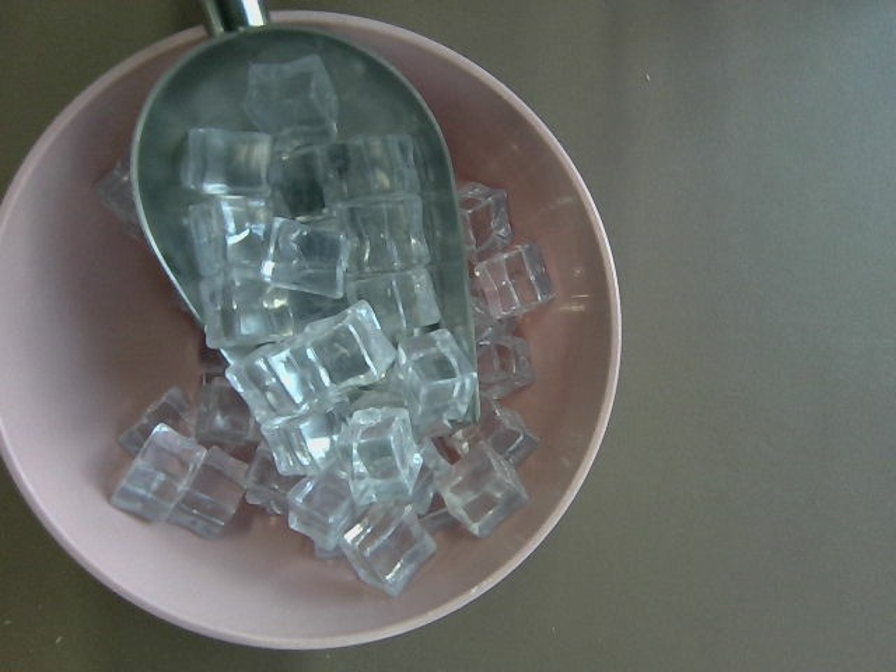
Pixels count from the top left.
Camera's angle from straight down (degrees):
4°
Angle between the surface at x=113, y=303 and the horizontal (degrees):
71°
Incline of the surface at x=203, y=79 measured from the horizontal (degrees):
78°
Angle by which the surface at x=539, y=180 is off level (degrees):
79°
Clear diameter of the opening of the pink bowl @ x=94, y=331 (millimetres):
192 mm
